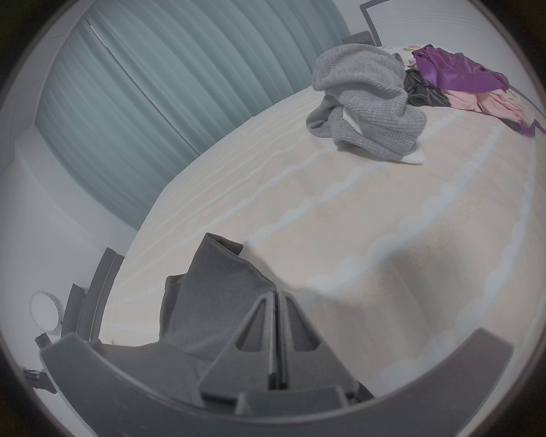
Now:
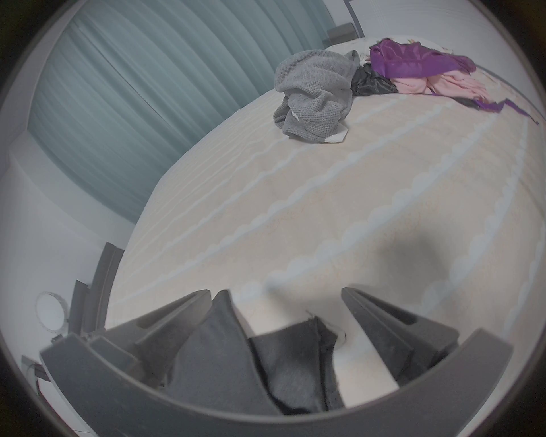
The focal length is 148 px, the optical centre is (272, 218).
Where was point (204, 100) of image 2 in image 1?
[215, 107]
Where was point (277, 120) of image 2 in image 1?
[312, 126]
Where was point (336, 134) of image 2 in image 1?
[415, 153]
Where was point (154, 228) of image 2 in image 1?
[151, 248]
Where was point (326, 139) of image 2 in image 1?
[404, 158]
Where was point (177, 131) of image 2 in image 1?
[186, 139]
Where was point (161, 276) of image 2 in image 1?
[156, 326]
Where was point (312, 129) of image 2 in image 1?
[387, 141]
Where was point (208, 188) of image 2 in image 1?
[220, 210]
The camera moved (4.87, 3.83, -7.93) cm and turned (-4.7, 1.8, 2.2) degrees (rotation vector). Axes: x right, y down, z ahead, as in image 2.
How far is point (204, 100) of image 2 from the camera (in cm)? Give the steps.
Same point in image 1: (215, 107)
Lens distortion: too large to triangulate
Depth ~ 96.5 cm
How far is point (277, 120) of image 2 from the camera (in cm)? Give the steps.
Same point in image 1: (312, 126)
Lens distortion: too large to triangulate
Depth ~ 30.6 cm
